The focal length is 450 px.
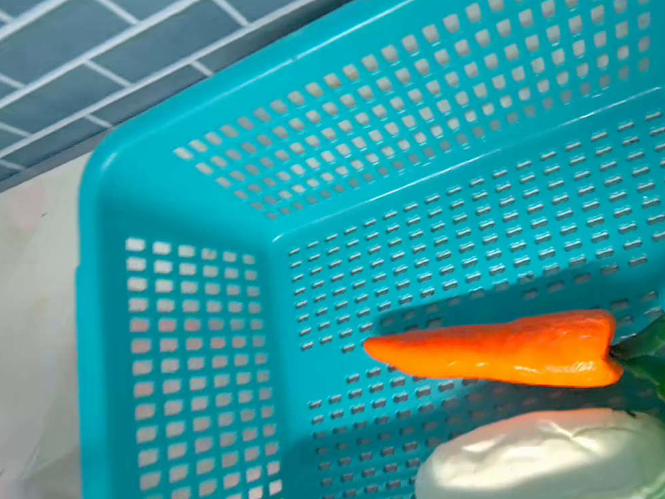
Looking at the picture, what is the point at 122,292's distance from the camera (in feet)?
0.907

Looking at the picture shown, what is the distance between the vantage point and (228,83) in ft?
0.820

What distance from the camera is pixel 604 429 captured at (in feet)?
0.551

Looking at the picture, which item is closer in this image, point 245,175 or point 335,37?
point 335,37

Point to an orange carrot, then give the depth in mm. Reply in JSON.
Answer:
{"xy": [501, 348], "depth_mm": 210}

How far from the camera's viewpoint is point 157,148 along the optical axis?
28.1 centimetres

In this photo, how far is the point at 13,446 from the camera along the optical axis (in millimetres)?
466

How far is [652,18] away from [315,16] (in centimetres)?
26.0

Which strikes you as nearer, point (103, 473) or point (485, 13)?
point (485, 13)

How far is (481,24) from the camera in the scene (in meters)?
0.204

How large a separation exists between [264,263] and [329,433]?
0.119m

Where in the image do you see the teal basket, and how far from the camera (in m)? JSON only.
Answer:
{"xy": [97, 345], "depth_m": 0.261}

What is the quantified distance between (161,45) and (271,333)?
0.237 m

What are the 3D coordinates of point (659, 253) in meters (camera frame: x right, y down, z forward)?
(0.170, 0.001, 0.204)

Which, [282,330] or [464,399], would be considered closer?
[464,399]

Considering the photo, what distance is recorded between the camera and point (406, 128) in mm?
262

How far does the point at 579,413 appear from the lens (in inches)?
7.14

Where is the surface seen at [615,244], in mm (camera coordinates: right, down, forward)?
(153, -3, 218)

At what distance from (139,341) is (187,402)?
39 mm
